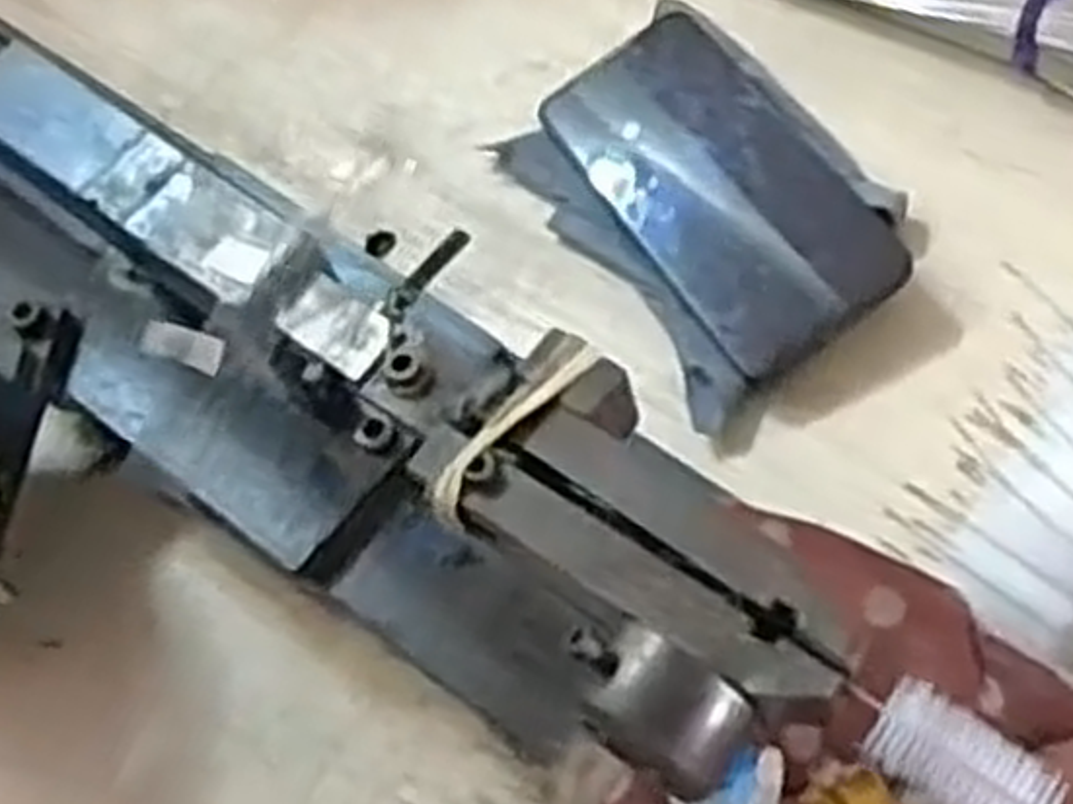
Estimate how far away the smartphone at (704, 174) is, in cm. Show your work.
Edges: (621, 44), (852, 327)
Actual span across the view ≈ 14.3 cm
Span in the image = √((852 − 621)² + (327 − 44)²) = 365 px
Focal length ≈ 1470 px
Distance = focal length × actual span / span in the image = 1470 × 14.3 / 365 = 57.6 cm
